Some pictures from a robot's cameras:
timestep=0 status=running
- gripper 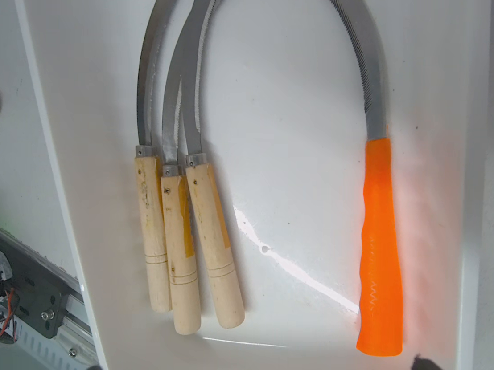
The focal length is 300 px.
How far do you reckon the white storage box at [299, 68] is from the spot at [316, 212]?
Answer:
9.4 cm.
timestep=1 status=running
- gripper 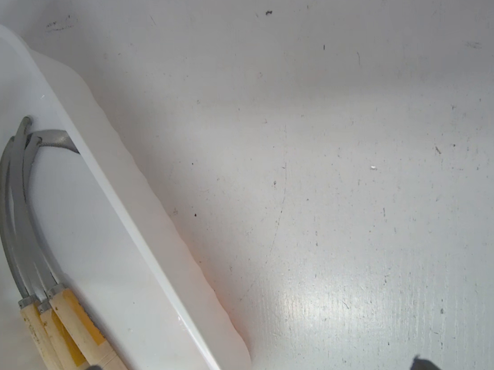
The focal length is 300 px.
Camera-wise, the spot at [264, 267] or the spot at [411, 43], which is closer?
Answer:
The spot at [411, 43].
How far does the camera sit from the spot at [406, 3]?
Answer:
20.3 cm.
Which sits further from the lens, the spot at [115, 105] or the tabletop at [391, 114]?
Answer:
The spot at [115, 105].
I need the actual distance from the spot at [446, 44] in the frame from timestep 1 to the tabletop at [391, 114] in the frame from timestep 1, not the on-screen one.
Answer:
4.8 cm.
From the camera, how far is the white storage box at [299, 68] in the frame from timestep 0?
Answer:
21.0 cm.
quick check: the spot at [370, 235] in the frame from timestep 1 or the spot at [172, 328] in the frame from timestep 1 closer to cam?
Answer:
The spot at [370, 235] in the frame from timestep 1.
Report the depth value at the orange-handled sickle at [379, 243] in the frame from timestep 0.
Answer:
20.4 cm.
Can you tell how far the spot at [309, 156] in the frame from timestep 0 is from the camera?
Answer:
21.7 cm.
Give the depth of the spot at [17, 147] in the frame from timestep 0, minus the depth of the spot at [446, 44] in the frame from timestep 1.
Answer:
8.6 cm.
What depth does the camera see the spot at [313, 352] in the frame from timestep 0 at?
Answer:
23.5 cm.
